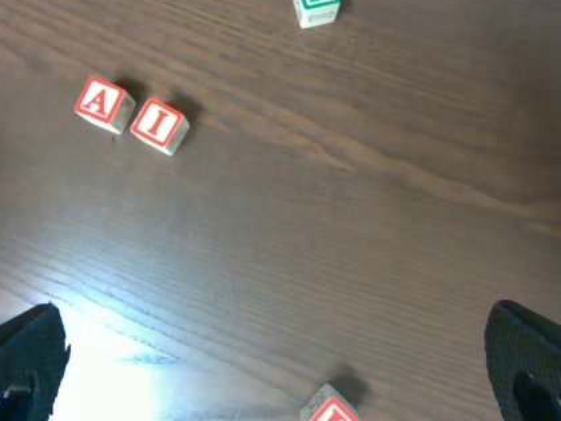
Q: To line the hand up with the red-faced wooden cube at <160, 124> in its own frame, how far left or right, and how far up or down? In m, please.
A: The gripper should go 0.082 m left and 0.026 m down.
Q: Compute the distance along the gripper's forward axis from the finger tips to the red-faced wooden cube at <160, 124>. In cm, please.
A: Approx. 23.7 cm.
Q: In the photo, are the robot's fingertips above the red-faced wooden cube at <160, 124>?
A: No.
